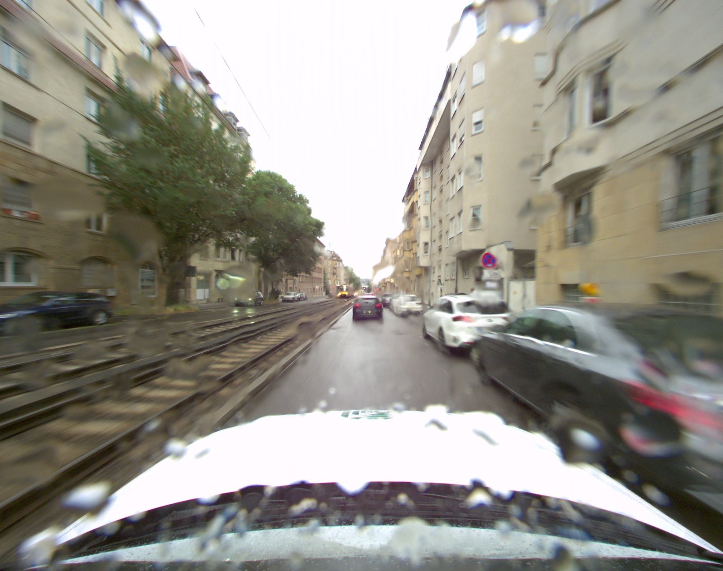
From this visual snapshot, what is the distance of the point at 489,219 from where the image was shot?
17.3m

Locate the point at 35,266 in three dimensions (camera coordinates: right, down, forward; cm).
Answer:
(-1641, -91, 1569)

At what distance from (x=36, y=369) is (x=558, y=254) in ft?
47.5

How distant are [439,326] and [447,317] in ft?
2.21

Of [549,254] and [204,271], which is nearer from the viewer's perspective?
[549,254]

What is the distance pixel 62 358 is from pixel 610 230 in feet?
46.0

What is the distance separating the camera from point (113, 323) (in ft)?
47.7

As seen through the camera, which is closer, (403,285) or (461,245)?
(461,245)

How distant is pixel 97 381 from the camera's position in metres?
5.35

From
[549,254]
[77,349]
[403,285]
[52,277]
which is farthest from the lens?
[403,285]

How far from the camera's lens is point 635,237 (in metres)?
7.57

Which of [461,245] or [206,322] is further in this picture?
[461,245]

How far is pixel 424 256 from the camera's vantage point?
3333 centimetres

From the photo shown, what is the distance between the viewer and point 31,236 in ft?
49.7

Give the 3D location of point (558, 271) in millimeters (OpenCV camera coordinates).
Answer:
(6716, -462, 10592)

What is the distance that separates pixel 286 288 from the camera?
64.3m

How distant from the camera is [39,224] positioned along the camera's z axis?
15.5 m

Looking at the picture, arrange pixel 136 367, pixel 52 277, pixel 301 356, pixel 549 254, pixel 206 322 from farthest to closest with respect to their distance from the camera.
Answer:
pixel 52 277, pixel 206 322, pixel 549 254, pixel 301 356, pixel 136 367

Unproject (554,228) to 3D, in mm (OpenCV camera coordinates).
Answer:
(6762, -1973, 10960)

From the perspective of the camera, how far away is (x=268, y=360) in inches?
298

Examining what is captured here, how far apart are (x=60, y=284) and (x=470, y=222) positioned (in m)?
22.7

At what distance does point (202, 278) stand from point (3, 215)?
18.9 meters

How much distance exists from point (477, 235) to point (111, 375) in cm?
1698
